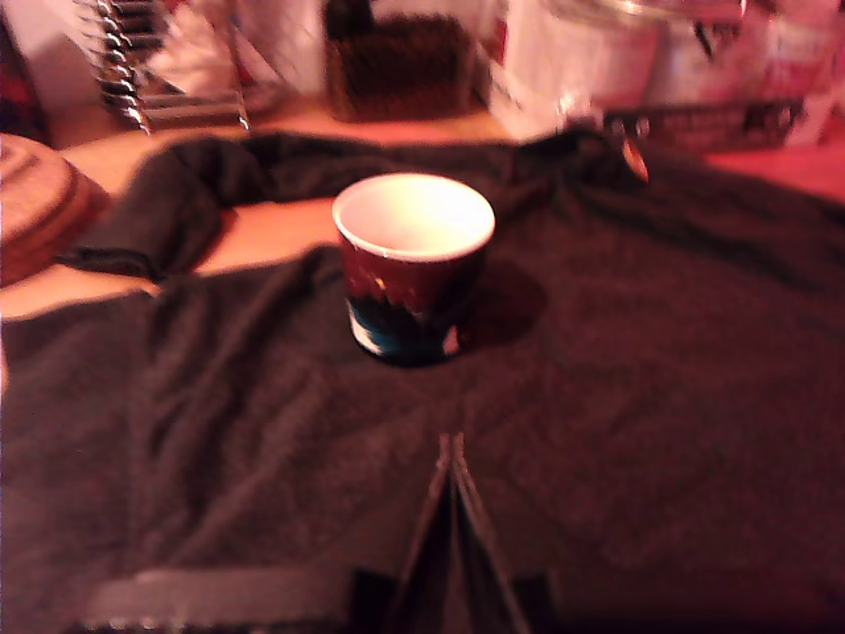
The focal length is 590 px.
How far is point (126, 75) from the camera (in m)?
0.514
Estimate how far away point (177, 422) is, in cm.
27.9
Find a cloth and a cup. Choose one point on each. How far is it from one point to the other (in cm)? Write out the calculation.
Cloth: at (643, 392), depth ≈ 32.1 cm
Cup: at (415, 230), depth ≈ 34.6 cm
Gap in the image plane ≈ 15.3 cm
Depth gap = 34.6 − 32.1 = 2.5 cm
Total distance = √(gap in the image plane² + depth gap²) = √(15.3² + 2.5²) = 15.5 cm
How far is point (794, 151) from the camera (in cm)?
59.9
